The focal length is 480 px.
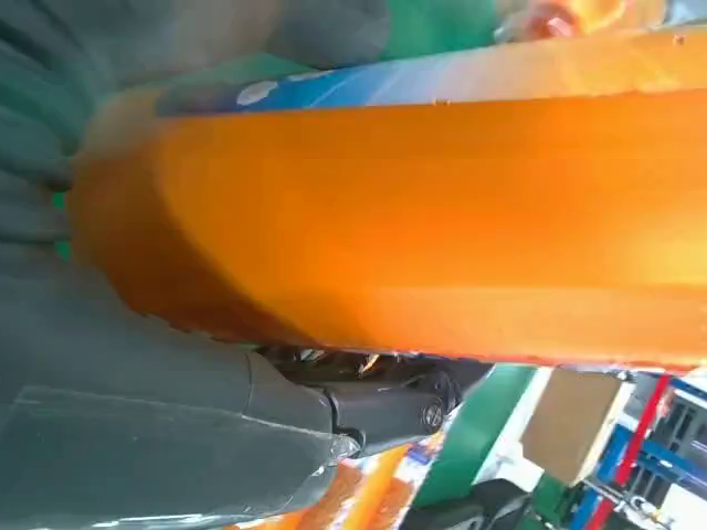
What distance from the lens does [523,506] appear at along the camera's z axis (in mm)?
811

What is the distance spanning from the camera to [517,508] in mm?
796

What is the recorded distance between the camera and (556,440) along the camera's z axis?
869mm

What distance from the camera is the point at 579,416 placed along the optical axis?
0.86m

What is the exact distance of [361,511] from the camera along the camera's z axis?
0.35 m
